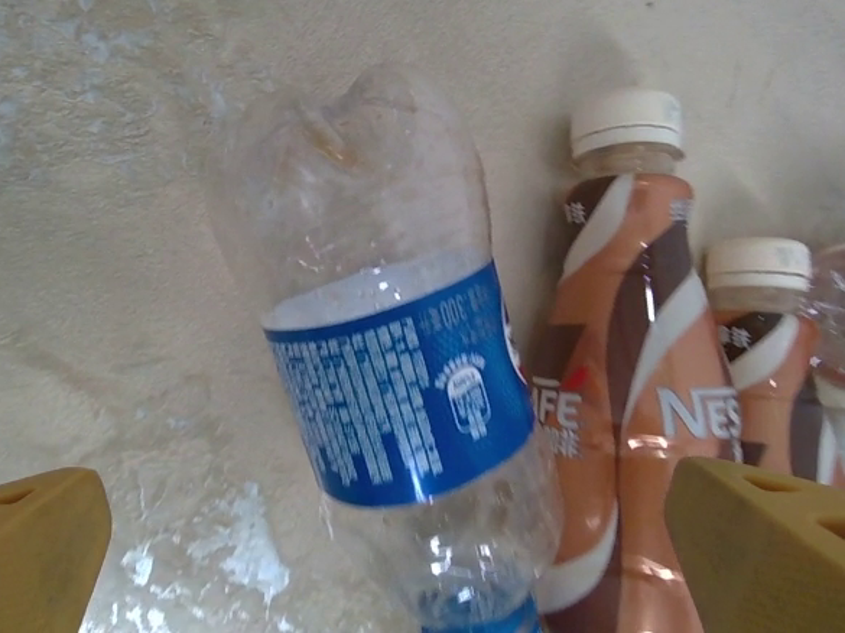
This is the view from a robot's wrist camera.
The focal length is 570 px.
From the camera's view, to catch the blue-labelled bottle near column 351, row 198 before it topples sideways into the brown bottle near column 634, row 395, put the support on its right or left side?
right
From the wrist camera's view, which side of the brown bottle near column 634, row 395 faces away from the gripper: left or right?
right
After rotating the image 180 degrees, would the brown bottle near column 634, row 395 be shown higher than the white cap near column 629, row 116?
yes
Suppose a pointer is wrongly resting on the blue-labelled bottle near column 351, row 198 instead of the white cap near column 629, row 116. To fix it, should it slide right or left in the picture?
right
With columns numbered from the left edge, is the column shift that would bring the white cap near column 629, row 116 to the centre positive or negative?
negative
